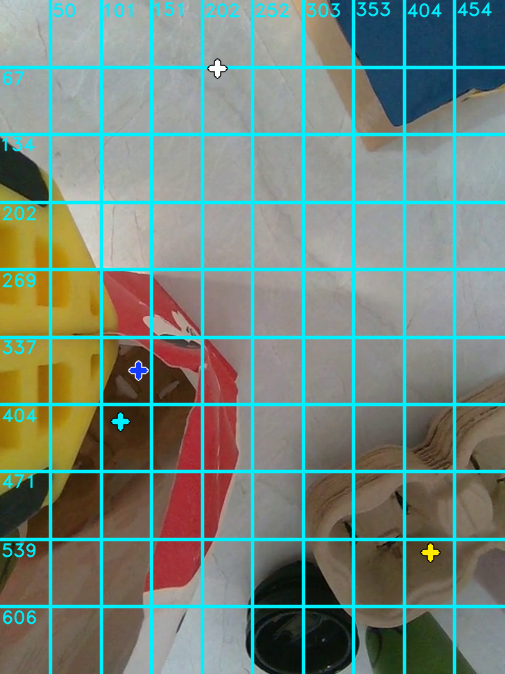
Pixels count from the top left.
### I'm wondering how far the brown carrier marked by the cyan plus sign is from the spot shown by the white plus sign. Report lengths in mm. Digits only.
281

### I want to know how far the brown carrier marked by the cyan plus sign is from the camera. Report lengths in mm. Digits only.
318

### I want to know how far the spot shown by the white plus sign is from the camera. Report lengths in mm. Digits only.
315

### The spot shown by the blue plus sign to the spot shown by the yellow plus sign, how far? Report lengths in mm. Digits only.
262

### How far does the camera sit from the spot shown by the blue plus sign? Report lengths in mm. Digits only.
334

